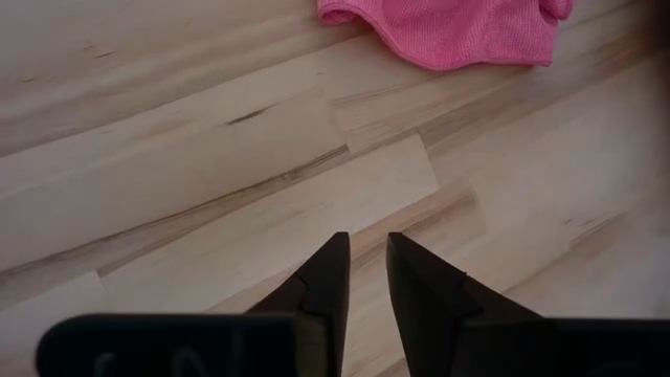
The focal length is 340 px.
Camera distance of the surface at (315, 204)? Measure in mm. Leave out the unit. 209
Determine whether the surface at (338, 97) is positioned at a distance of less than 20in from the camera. Yes
